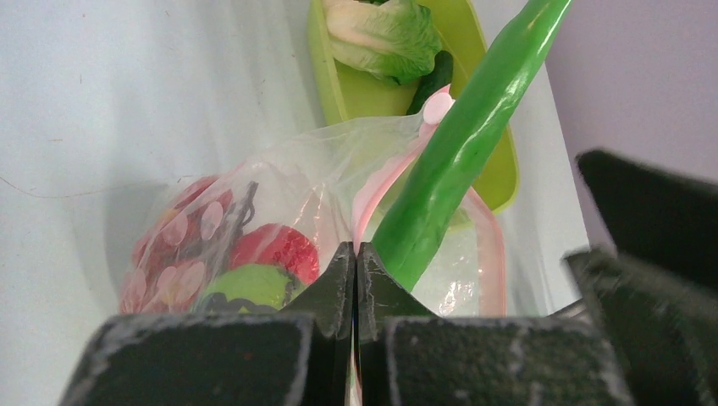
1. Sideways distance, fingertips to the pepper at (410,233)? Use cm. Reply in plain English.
2.2 centimetres to the right, approximately.
